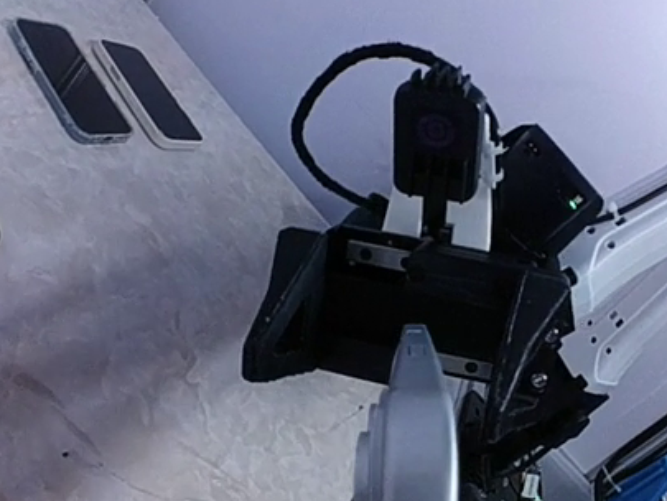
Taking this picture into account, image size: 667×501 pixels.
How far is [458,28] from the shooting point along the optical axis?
0.701m

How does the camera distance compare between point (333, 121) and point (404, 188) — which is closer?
point (404, 188)

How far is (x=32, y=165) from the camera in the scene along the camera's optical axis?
14.89 inches

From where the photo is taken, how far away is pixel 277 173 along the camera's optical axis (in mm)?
705

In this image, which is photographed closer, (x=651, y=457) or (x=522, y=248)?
(x=522, y=248)

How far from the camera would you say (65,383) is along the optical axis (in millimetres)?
290

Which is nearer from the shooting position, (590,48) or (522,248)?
(522,248)

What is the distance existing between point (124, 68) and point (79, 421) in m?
0.390

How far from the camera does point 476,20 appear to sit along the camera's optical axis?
691 millimetres

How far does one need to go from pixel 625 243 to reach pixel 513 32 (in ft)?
1.305

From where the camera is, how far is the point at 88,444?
27.5 cm

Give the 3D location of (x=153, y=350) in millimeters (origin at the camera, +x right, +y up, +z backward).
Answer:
(-116, -64, -361)

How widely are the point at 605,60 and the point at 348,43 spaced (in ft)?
1.117

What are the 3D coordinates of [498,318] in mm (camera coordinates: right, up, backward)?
(72, -31, -249)

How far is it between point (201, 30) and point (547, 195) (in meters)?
0.660

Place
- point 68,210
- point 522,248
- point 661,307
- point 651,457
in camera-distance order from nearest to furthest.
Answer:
point 522,248
point 68,210
point 661,307
point 651,457

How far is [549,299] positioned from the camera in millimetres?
229

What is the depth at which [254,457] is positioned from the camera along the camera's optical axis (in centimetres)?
36.1

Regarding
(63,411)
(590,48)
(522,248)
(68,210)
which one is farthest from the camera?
(590,48)

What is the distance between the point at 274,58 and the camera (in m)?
0.788

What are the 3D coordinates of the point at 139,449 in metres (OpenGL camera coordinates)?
(-0.109, -0.109, -0.299)

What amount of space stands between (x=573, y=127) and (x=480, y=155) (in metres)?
0.531

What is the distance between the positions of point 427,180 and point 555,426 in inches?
15.17
